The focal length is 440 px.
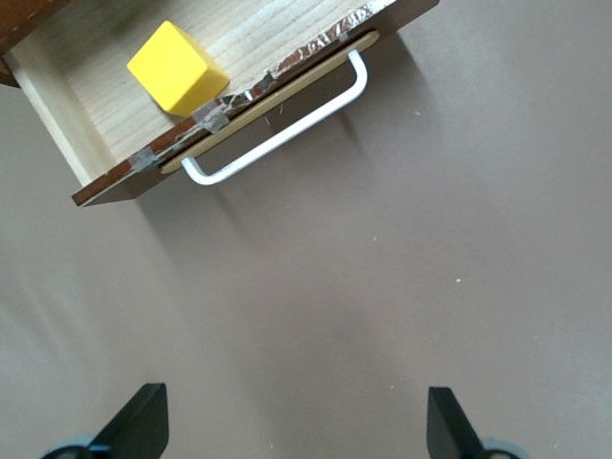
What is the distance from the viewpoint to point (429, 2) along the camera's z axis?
345 millimetres

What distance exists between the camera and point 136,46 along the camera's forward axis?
1.314ft

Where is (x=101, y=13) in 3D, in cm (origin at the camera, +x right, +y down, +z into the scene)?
(-18.1, -19.1, 40.2)

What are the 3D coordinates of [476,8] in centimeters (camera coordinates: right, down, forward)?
(17.7, -22.9, 45.0)

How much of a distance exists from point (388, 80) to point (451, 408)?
411mm

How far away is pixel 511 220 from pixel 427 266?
10.3cm

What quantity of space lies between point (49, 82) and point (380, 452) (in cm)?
51.7

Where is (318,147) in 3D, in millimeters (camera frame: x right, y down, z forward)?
(15, -92, 498)

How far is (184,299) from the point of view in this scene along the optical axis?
549 millimetres

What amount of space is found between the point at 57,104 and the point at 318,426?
1.436 feet

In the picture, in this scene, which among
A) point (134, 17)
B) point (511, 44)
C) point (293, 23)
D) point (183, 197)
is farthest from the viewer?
point (183, 197)

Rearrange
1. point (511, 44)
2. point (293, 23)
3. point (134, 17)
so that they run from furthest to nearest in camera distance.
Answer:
1. point (511, 44)
2. point (134, 17)
3. point (293, 23)

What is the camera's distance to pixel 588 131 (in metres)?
0.44

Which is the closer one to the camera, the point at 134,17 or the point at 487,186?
the point at 134,17

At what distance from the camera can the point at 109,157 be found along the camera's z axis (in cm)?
40.9

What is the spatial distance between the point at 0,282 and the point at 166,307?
0.762ft

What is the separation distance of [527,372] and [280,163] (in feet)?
1.20

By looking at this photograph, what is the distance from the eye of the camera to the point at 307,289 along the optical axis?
0.52m

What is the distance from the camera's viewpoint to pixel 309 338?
52.4 centimetres

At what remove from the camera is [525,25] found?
44.3cm

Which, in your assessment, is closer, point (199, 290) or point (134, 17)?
point (134, 17)

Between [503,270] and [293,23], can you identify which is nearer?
[293,23]

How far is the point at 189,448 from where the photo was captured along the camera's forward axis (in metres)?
0.57
